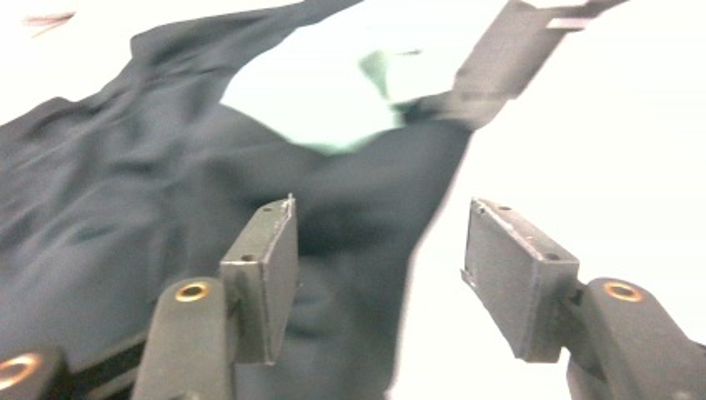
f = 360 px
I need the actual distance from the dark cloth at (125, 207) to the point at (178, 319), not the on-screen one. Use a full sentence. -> The actual distance between the dark cloth at (125, 207) and the point at (178, 319) is close to 20.7 cm.
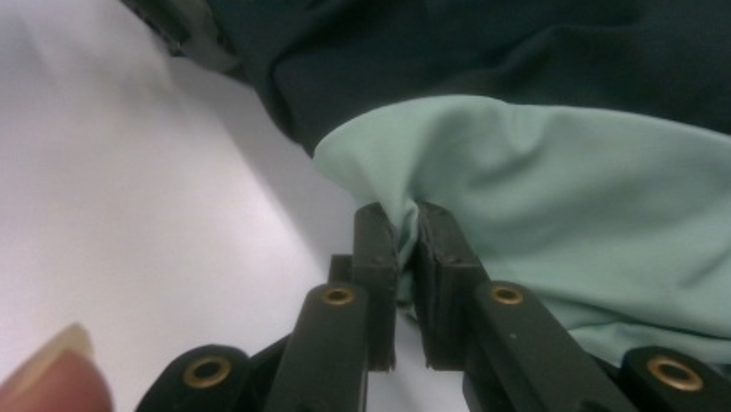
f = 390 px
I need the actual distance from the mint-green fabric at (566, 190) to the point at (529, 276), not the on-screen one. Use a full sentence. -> The actual distance between the mint-green fabric at (566, 190) and the point at (529, 276) is close to 2.6 cm.
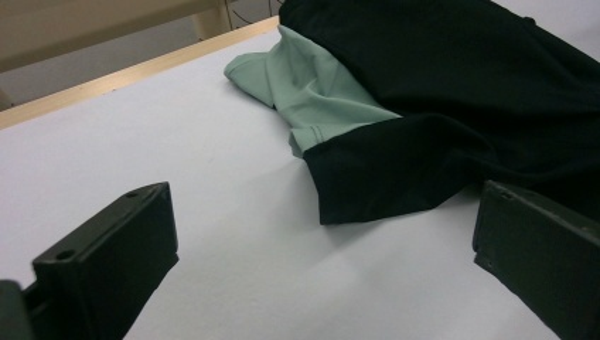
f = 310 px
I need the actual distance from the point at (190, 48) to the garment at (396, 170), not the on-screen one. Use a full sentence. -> The actual distance between the point at (190, 48) and the garment at (396, 170) is close to 38.7 cm.
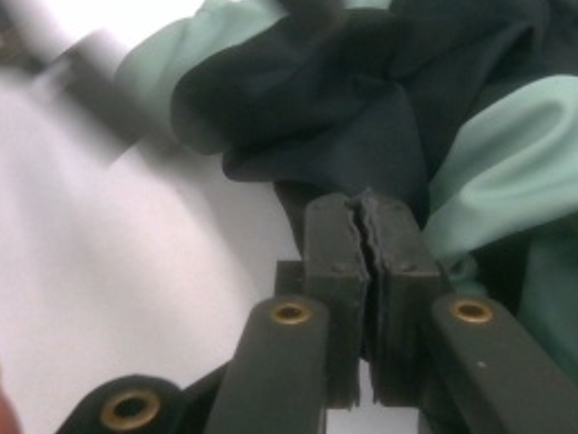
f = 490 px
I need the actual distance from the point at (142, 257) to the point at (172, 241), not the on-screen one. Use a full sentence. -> The actual distance between the point at (142, 257) and the point at (172, 241) is close to 1.4 cm.
